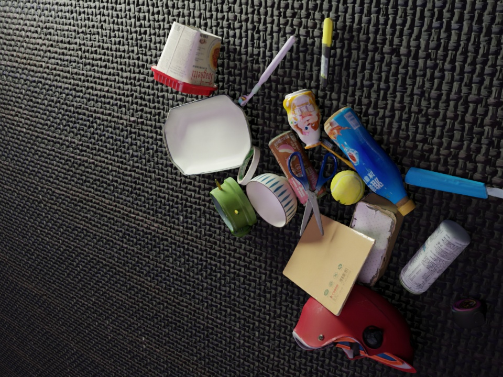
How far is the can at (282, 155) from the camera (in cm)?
96.0
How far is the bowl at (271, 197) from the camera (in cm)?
99.4
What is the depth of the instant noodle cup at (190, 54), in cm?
99.8
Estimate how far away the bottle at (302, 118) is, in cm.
91.5
